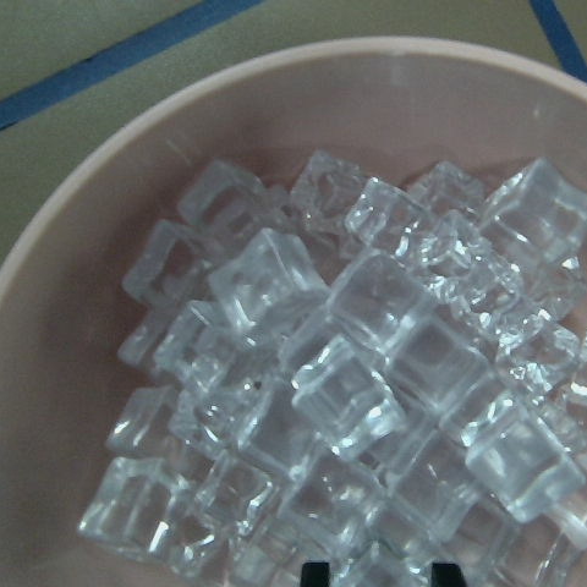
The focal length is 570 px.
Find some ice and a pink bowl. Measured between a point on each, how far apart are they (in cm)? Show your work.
Ice: pixel (344, 398), depth ≈ 15.7 cm
Pink bowl: pixel (395, 104), depth ≈ 14.9 cm
Gap in the image plane ≈ 8.0 cm
Depth gap = 15.7 - 14.9 = 0.8 cm
Total distance = sqrt(gap in the image plane^2 + depth gap^2) = sqrt(8.0^2 + 0.8^2) = 8.0 cm
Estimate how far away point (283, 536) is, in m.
0.173
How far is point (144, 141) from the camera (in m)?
0.128
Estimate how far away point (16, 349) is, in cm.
13.3
